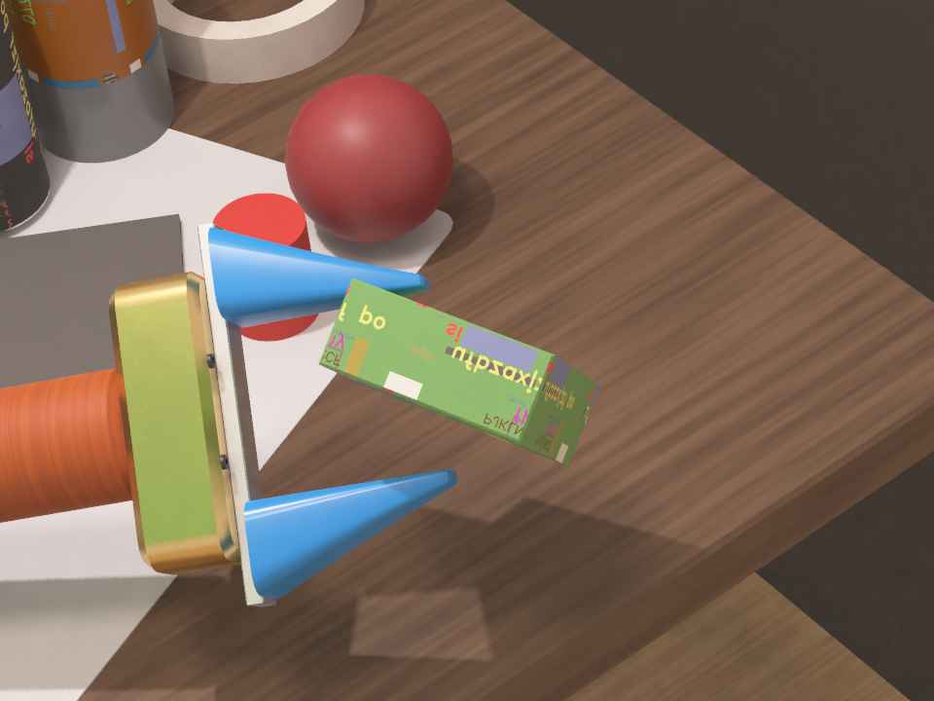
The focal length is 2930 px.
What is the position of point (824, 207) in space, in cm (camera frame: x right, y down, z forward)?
(19.0, -7.6, 156.0)

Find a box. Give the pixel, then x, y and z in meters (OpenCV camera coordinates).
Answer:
(460, 371), at (-0.002, 0.007, 0.924)

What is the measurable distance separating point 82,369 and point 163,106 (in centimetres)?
15.0

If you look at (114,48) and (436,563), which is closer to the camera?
(436,563)

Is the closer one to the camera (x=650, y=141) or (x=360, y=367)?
(x=360, y=367)

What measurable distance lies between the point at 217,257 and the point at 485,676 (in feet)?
0.57

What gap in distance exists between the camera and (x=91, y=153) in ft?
4.03

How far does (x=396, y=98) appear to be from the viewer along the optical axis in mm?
1143

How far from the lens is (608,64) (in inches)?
65.88

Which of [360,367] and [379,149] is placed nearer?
[360,367]

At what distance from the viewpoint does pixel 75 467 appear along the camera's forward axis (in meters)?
0.97

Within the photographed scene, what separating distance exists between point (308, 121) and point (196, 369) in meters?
0.20

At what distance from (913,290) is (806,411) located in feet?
0.25

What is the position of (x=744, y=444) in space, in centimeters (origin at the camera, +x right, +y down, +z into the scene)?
(10.2, 3.5, 108.1)

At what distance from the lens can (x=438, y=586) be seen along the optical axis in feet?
3.43

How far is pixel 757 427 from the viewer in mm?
1087

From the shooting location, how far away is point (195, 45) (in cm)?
125.3

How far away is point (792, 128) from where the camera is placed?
1.55 m
